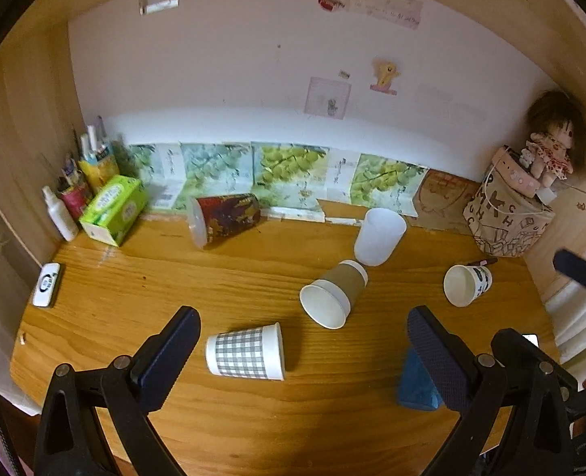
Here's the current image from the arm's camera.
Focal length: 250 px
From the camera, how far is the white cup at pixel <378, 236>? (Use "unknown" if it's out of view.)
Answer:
Its depth is about 0.354 metres.
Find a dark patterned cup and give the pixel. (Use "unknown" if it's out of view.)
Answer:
<223, 219>
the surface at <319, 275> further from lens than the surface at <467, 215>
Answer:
No.
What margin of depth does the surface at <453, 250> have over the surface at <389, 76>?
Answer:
Something like 0.119 metres.
